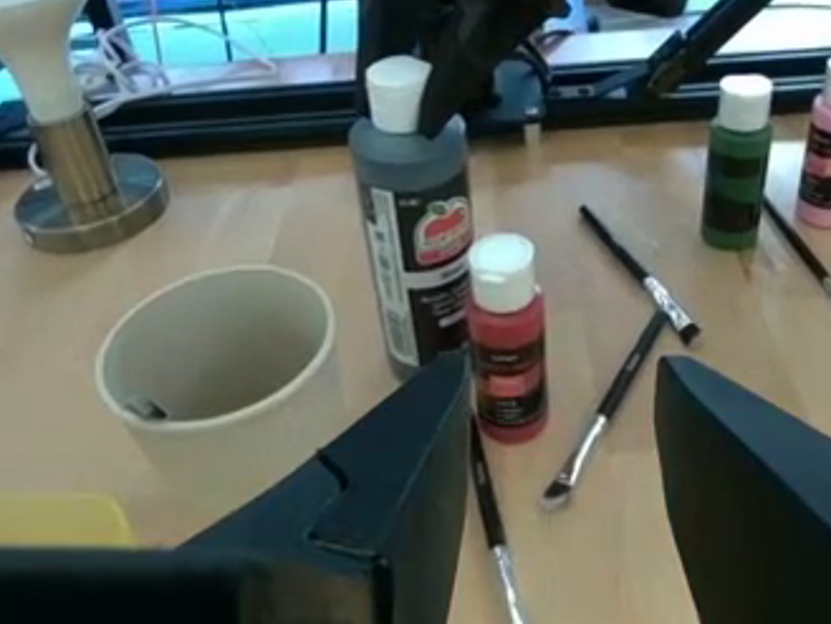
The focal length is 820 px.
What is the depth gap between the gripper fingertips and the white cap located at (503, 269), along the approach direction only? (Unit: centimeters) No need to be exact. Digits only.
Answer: 21
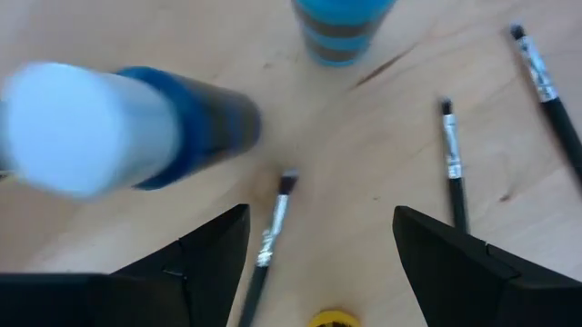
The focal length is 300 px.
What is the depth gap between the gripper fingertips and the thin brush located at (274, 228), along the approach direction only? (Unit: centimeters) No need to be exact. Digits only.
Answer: 4
